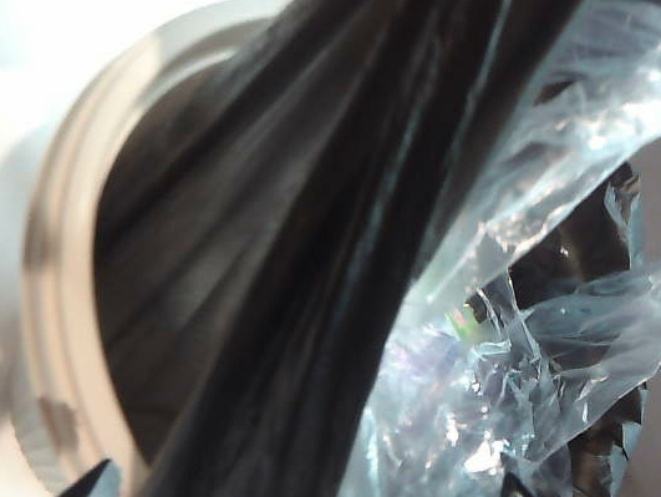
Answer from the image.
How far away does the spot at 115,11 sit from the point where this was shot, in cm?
Close to 48.6 cm.

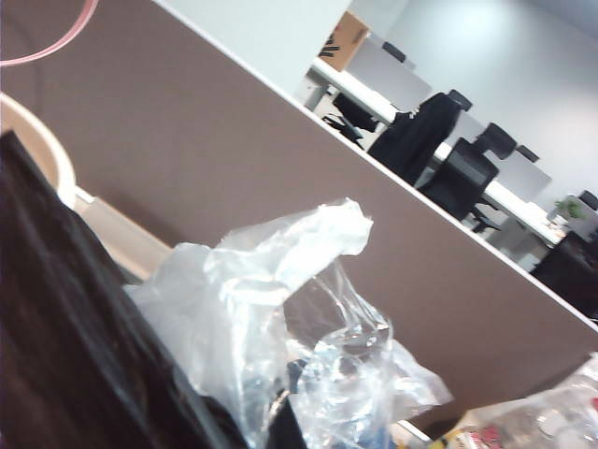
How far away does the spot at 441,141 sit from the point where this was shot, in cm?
Close to 276.1 cm.

